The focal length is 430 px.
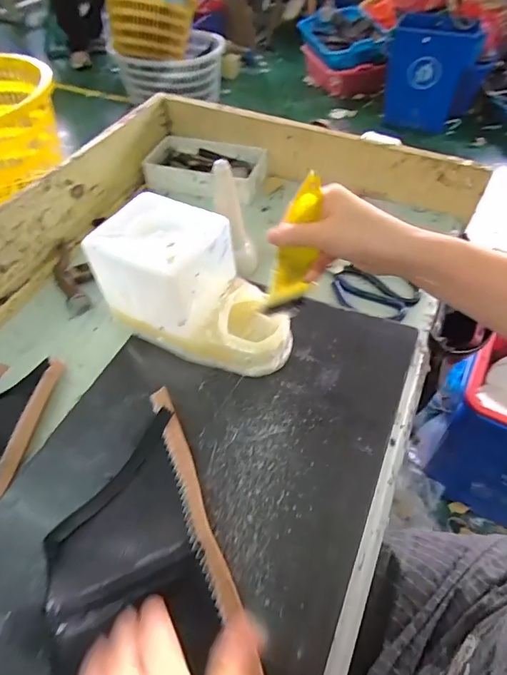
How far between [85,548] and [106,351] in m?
0.244

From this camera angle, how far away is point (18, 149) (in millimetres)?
1219

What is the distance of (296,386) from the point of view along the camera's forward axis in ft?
1.465

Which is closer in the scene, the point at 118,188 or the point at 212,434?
the point at 212,434

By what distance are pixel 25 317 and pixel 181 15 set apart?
7.881 feet

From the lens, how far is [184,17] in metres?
2.318

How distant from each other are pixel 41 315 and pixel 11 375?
92mm

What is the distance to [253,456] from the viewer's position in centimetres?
39.9

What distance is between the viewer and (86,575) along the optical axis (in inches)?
12.96

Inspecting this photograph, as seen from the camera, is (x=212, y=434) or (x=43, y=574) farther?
(x=212, y=434)

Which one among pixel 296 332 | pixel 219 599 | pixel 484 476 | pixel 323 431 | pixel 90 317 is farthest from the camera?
pixel 484 476

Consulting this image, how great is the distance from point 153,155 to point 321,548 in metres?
0.649

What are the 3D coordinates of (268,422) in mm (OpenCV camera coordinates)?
(15, 83, 421)

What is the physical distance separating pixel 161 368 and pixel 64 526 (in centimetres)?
17.0

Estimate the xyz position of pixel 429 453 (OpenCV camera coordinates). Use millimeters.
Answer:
(475, 313, 1174)

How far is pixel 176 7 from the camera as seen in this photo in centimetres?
222.0

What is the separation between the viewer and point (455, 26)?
2.253 meters

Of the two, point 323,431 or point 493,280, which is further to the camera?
point 323,431

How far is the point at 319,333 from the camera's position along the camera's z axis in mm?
489

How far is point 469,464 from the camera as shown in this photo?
108.9cm

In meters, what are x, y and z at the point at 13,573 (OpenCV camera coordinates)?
(-0.187, 0.185, 0.340)

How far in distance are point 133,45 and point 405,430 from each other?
8.513 feet

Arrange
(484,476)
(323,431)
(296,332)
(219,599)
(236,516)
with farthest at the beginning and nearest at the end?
1. (484,476)
2. (296,332)
3. (323,431)
4. (236,516)
5. (219,599)
